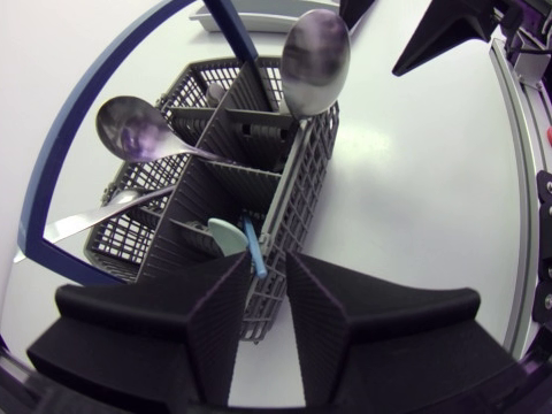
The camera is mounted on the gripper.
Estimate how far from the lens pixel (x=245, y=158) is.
24.7 cm.
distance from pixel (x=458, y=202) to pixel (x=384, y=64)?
23.0 cm.
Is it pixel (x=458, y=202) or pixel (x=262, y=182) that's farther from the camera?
Pixel (x=458, y=202).
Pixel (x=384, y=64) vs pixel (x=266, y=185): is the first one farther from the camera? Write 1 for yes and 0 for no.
1
